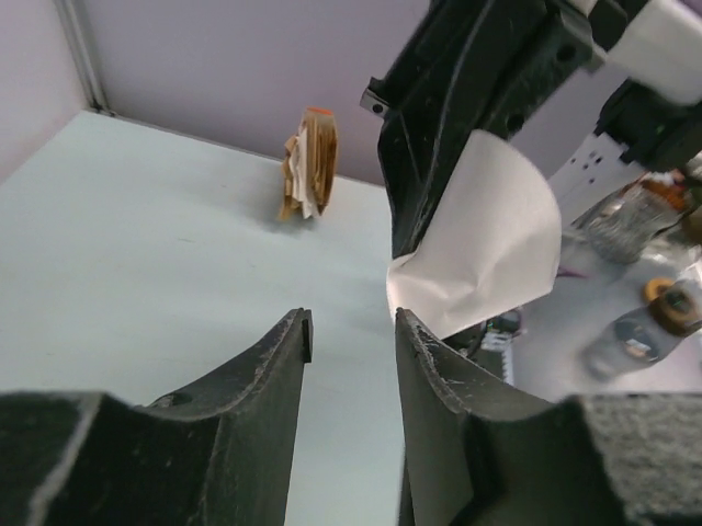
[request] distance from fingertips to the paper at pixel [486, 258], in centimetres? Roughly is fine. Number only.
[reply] 7
